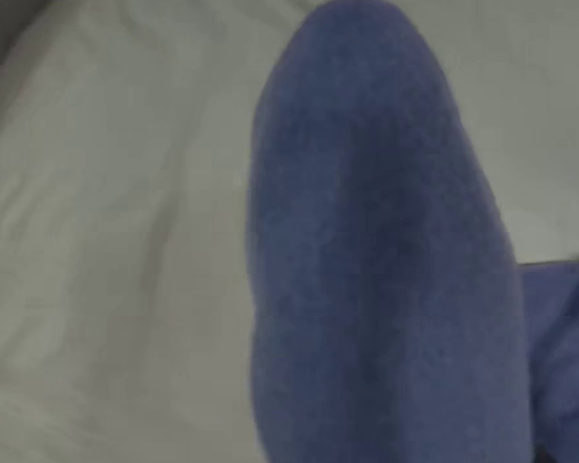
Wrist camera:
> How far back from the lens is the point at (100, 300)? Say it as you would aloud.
Eleven inches.
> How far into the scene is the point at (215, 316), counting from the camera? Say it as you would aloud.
Ten inches.
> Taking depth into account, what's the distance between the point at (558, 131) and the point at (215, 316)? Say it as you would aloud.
Thirteen inches.
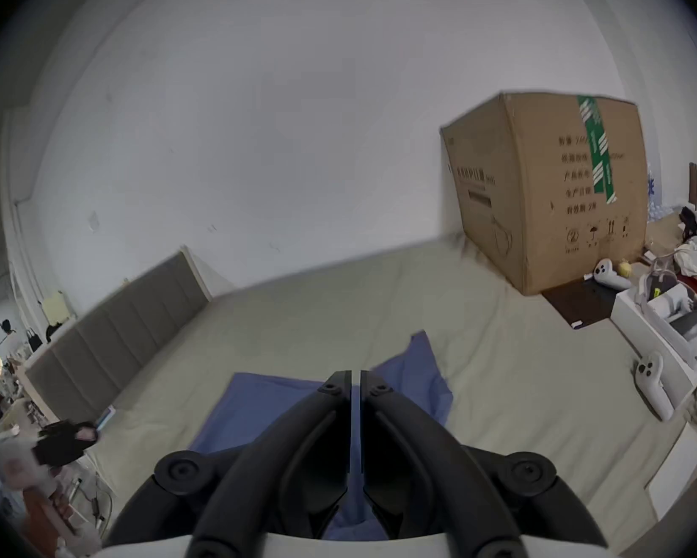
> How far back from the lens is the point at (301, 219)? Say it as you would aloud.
Forty-four inches.
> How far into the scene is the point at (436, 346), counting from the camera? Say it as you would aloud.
Nineteen inches.
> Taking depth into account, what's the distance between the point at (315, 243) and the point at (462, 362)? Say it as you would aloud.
Thirty-six inches.
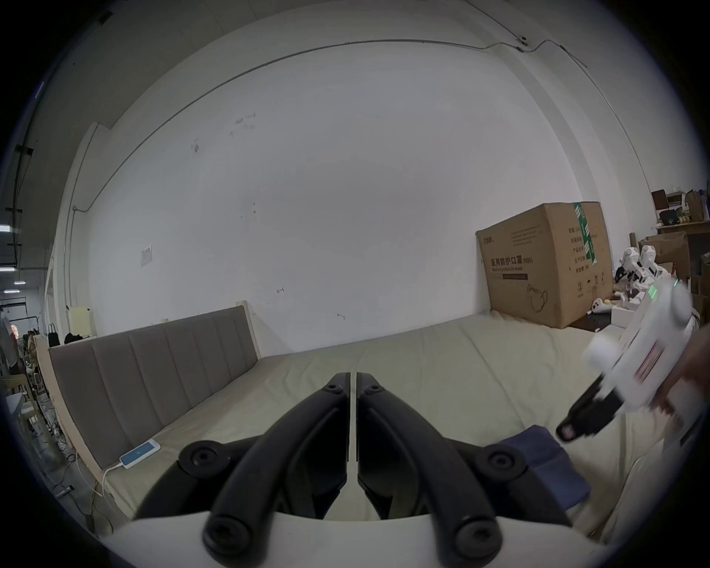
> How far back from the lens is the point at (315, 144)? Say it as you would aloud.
Forty-seven inches.
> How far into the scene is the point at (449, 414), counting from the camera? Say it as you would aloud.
Fifteen inches.
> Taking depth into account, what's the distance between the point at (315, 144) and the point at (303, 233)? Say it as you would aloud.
Twenty-five inches.
